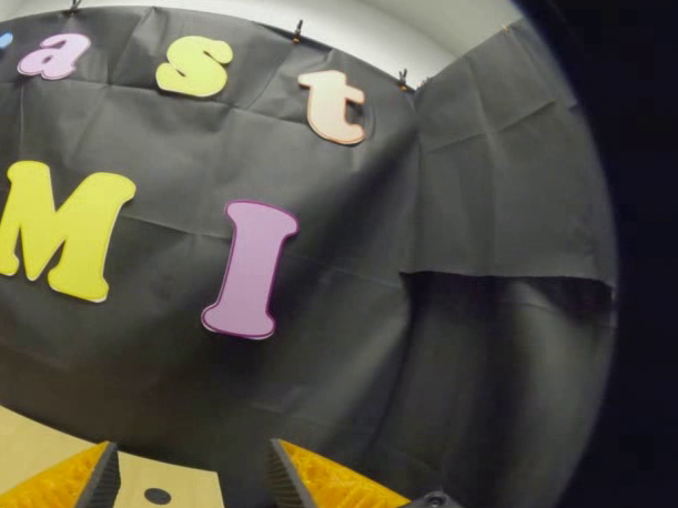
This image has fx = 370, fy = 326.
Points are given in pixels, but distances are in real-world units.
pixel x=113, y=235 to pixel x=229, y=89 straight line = 0.535 m
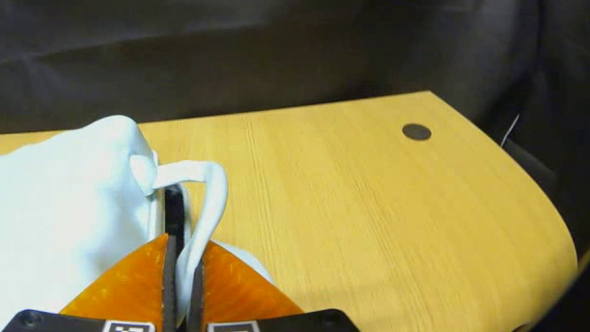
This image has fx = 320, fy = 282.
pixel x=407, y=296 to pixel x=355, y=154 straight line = 0.245 m
